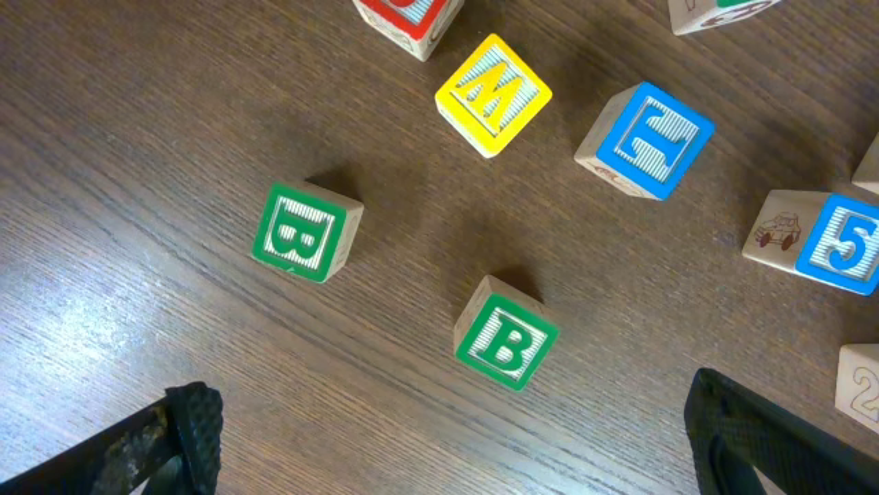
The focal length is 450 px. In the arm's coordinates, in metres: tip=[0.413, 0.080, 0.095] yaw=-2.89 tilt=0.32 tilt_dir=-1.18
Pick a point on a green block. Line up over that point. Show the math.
Green block: pixel (508, 338)
Going straight down, the gripper lands at: (448, 293)
Offset right in the image: about 0.023 m
Offset up in the image: about -0.009 m
Image right, in the arm's axes = (cos(yaw), sin(yaw)) = (cos(-2.89), sin(-2.89)) = (-0.969, -0.249)
Image up, in the arm's axes = (-sin(yaw), cos(yaw)) = (0.249, -0.969)
Move = offset right * image right + offset up * image up = 0.023 * (-0.969, -0.249) + (-0.009) * (0.249, -0.969) = (-0.025, 0.003) m
Target = tip + move = (0.413, 0.080) + (-0.025, 0.003) = (0.388, 0.083) m
Distance to move = sqrt((-0.025)^2 + 0.003^2) = 0.025 m
Lined up already (within 0.02 m)? 0.025 >= 0.02, so no
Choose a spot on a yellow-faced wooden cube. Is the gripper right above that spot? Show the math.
Yellow-faced wooden cube: pixel (492, 95)
Going straight down, the gripper lands at: (448, 293)
Offset right in the image: about 0.015 m
Offset up in the image: about 0.078 m
Image right, in the arm's axes = (cos(yaw), sin(yaw)) = (cos(-2.89), sin(-2.89)) = (-0.969, -0.249)
Image up, in the arm's axes = (-sin(yaw), cos(yaw)) = (0.249, -0.969)
Move = offset right * image right + offset up * image up = 0.015 * (-0.969, -0.249) + 0.078 * (0.249, -0.969) = (0.005, -0.079) m
Target = tip + move = (0.413, 0.080) + (0.005, -0.079) = (0.418, 0.001) m
Distance to move = sqrt(0.005^2 + (-0.079)^2) = 0.079 m
Lined up (within 0.02 m)? 0.079 >= 0.02, so no
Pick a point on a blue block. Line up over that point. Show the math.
Blue block: pixel (657, 138)
Going straight down, the gripper lands at: (448, 293)
Offset right in the image: about 0.071 m
Offset up in the image: about 0.064 m
Image right, in the arm's axes = (cos(yaw), sin(yaw)) = (cos(-2.89), sin(-2.89)) = (-0.969, -0.249)
Image up, in the arm's axes = (-sin(yaw), cos(yaw)) = (0.249, -0.969)
Move = offset right * image right + offset up * image up = 0.071 * (-0.969, -0.249) + 0.064 * (0.249, -0.969) = (-0.053, -0.080) m
Target = tip + move = (0.413, 0.080) + (-0.053, -0.080) = (0.360, 0.000) m
Distance to move = sqrt((-0.053)^2 + (-0.080)^2) = 0.096 m
Lined up already (within 0.02 m)? 0.096 >= 0.02, so no
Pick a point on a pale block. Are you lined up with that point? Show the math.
Pale block: pixel (859, 356)
Going straight down, the gripper lands at: (448, 293)
Offset right in the image: about 0.172 m
Offset up in the image: about -0.022 m
Image right, in the arm's axes = (cos(yaw), sin(yaw)) = (cos(-2.89), sin(-2.89)) = (-0.969, -0.249)
Image up, in the arm's axes = (-sin(yaw), cos(yaw)) = (0.249, -0.969)
Move = offset right * image right + offset up * image up = 0.172 * (-0.969, -0.249) + (-0.022) * (0.249, -0.969) = (-0.172, -0.022) m
Target = tip + move = (0.413, 0.080) + (-0.172, -0.022) = (0.241, 0.058) m
Distance to move = sqrt((-0.172)^2 + (-0.022)^2) = 0.173 m
Lined up (within 0.02 m)? 0.173 >= 0.02, so no
